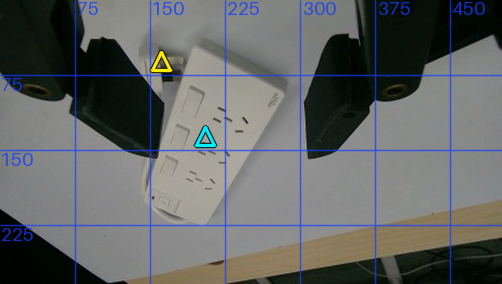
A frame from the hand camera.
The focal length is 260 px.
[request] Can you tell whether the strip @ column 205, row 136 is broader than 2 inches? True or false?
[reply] true
